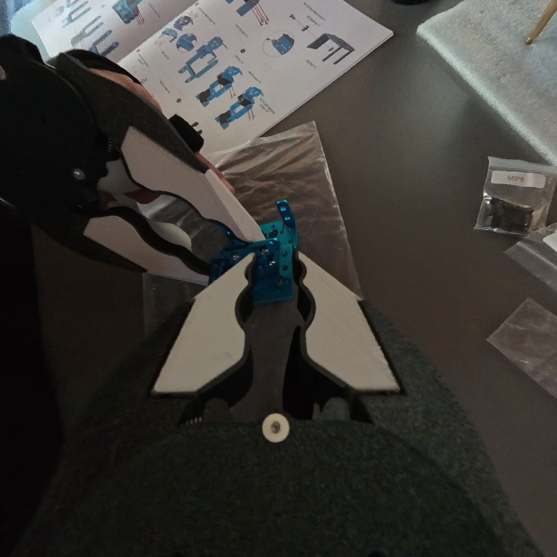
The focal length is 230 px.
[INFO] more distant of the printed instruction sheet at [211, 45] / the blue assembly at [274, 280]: the printed instruction sheet
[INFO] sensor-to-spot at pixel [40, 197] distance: 12.6 cm
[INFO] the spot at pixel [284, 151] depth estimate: 20.9 cm
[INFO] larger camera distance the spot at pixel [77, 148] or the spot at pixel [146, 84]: the spot at pixel [146, 84]
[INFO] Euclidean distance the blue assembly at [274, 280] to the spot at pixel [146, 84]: 27.4 cm
